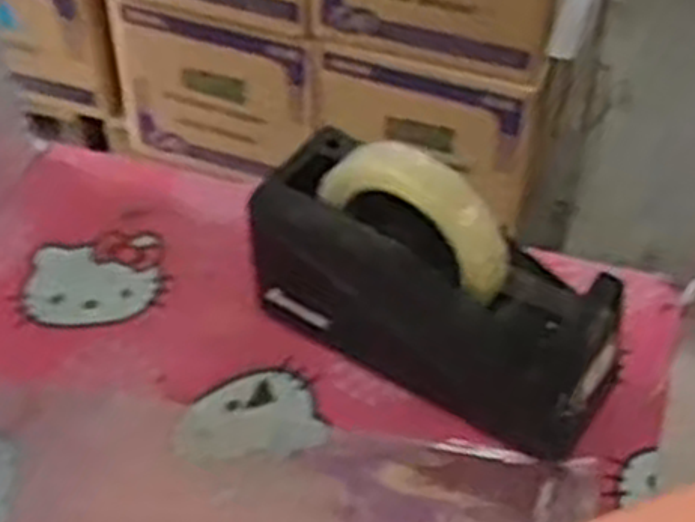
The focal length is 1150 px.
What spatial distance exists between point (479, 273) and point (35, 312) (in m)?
0.269

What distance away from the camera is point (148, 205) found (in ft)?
2.423

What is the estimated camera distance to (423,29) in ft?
4.767

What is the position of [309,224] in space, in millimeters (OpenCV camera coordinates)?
(-20, -19, 604)

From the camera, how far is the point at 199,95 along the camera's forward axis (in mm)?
1664

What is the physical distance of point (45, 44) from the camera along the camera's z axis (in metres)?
1.789

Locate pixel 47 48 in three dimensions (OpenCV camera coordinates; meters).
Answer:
(-0.453, -0.321, 1.796)

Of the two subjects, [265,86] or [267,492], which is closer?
[267,492]

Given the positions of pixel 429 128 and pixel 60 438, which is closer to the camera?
pixel 60 438

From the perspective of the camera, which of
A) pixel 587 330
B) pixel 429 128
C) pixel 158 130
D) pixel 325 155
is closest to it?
pixel 587 330

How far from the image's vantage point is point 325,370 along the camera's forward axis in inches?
25.44

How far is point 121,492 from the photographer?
604 mm

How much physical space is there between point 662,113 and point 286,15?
0.510 meters

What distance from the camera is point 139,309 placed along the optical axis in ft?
2.250

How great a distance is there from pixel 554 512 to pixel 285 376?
167mm

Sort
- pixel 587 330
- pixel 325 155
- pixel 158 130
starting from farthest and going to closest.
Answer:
pixel 158 130 > pixel 325 155 > pixel 587 330

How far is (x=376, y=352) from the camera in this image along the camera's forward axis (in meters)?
0.631

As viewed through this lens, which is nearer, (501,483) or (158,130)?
(501,483)

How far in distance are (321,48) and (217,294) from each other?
2.932 feet

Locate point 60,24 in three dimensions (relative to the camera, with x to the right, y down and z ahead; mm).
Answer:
(-423, -350, 1754)

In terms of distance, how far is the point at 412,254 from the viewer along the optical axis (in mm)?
593

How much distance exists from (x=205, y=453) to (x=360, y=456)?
83 millimetres

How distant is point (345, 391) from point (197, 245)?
145 millimetres
